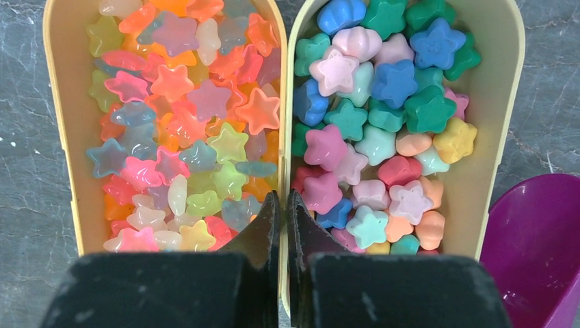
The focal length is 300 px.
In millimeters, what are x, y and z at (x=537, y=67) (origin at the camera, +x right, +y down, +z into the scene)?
(143, -56, 169)

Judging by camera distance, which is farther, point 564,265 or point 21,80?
point 21,80

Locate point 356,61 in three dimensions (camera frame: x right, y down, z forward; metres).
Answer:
(0.033, -0.050, 0.142)

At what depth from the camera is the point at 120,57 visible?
0.471 ft

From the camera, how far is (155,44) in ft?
0.469

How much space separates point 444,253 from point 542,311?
0.048 m

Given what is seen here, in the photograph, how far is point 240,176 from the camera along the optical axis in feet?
0.504

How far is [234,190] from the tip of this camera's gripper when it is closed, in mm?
28

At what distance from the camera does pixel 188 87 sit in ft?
0.482

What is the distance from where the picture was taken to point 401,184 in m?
0.165

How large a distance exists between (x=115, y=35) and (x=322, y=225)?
0.145 meters

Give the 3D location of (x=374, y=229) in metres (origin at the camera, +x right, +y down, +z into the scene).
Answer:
(0.047, 0.035, 0.163)

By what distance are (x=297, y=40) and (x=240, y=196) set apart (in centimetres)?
8.4

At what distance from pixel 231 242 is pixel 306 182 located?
0.076 m

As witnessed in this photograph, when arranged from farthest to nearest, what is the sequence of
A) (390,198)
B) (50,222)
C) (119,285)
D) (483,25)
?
(50,222), (390,198), (483,25), (119,285)

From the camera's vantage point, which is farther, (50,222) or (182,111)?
(50,222)

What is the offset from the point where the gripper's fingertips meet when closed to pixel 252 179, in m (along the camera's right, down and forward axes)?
(-0.017, -0.009, 0.005)

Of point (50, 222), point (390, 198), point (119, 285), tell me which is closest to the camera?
point (119, 285)

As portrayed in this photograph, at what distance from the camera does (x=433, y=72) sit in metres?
0.145

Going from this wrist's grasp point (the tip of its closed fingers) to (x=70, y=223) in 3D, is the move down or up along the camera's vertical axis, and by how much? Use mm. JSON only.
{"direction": "down", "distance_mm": 21}

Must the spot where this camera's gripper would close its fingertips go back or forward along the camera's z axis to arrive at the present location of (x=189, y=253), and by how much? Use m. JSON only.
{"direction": "back", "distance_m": 0.115}

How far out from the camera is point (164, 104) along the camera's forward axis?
14.9 cm

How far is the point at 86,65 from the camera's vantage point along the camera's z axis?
0.139m

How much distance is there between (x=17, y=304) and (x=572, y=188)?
34.2cm

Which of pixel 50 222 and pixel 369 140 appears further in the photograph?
pixel 50 222

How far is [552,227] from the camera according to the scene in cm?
14.6

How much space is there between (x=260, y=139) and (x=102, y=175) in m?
0.084
